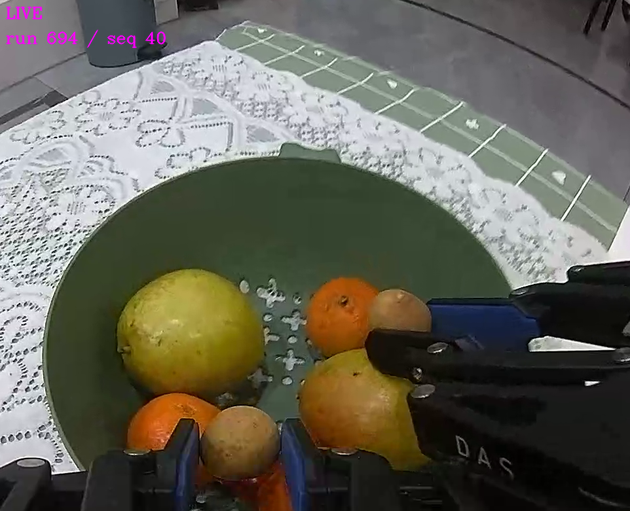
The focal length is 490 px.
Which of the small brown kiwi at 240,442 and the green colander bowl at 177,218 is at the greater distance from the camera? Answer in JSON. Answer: {"result": "green colander bowl"}
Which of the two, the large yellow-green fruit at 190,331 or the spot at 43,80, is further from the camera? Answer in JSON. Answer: {"result": "spot at 43,80"}
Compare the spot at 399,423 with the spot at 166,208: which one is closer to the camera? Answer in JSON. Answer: {"result": "spot at 399,423"}
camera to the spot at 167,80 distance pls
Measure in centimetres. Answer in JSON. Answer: {"result_cm": 48.4}
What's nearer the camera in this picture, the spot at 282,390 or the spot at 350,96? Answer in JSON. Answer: {"result": "spot at 282,390"}
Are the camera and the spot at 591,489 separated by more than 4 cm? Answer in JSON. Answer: {"result": true}
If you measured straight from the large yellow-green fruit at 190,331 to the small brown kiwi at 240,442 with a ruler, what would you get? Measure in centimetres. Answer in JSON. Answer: {"result_cm": 7.6}
